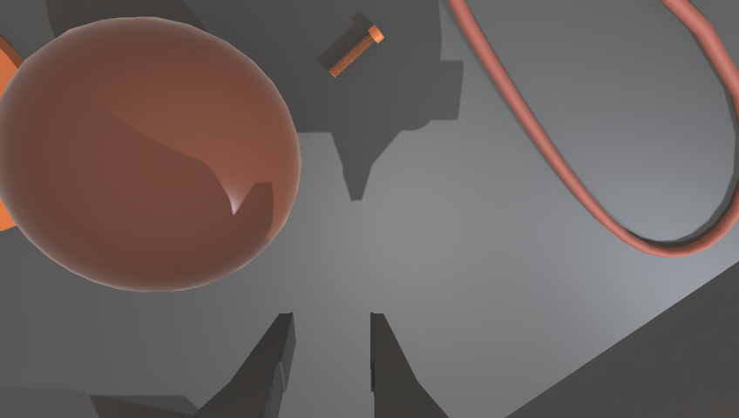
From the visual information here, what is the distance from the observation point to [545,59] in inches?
4.89

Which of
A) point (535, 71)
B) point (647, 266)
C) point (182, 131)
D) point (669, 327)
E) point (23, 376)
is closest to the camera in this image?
point (182, 131)

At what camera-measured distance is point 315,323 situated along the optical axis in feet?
0.58

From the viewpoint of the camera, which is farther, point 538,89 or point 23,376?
point 23,376

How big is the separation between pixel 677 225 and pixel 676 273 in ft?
0.09

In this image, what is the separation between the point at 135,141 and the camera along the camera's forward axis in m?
0.07

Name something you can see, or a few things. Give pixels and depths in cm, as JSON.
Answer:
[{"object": "ball", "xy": [146, 154], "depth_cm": 7.0}, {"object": "bolt", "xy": [357, 50], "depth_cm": 11.8}]

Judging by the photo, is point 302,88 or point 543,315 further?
point 543,315

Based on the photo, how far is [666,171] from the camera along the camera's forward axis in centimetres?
14.5

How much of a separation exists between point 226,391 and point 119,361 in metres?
0.13

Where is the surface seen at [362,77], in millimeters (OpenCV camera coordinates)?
(-2, -42, 125)

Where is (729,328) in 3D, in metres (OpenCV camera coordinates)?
(1.196, 0.398, 1.303)

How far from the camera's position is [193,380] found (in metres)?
0.19

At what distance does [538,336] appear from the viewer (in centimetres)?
18.6

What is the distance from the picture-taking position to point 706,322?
1285mm

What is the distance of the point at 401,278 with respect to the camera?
0.17 m

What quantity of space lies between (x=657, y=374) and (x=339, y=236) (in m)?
1.73

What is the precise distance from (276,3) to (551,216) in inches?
4.83
